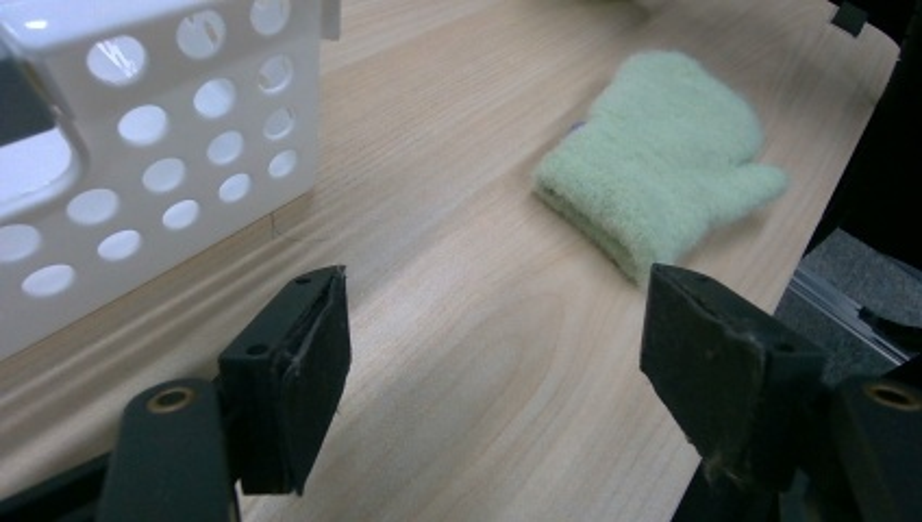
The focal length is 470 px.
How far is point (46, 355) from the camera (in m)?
0.113
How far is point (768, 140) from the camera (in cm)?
23.7
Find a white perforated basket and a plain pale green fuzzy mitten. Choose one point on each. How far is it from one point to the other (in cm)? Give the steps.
White perforated basket: pixel (175, 157), depth ≈ 10.3 cm
Plain pale green fuzzy mitten: pixel (651, 177), depth ≈ 16.6 cm
Gap in the image plane ≈ 13.0 cm
Depth gap = 16.6 - 10.3 = 6.3 cm
Distance = sqrt(gap in the image plane^2 + depth gap^2) = sqrt(13.0^2 + 6.3^2) = 14.4 cm
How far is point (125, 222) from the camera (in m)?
0.106
